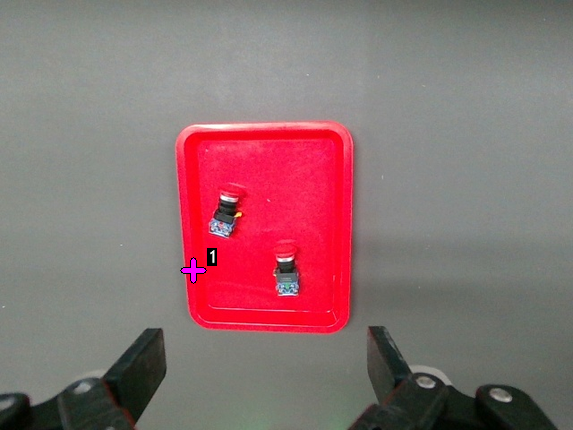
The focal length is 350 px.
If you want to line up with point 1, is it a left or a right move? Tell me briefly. From what I can see, left.
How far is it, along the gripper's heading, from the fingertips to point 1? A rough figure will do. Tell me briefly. 41 cm or so.
